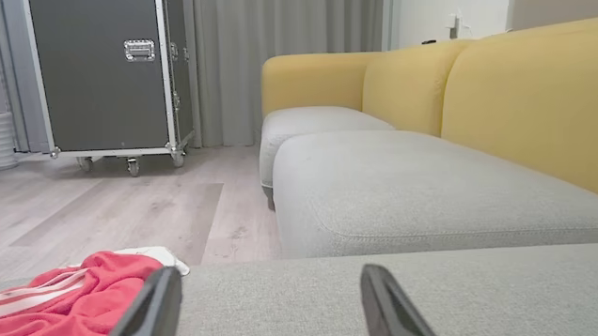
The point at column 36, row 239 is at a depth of 5.4 feet.
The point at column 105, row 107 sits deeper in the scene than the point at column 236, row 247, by 3.4 feet.
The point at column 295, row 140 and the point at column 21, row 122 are 9.7 feet apart.
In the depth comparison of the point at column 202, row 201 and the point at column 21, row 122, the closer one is the point at column 202, row 201.
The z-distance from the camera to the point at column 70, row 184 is 8.3 feet.
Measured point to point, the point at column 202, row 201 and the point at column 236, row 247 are 2.1 feet apart.
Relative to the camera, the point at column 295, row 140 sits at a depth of 5.2 feet.
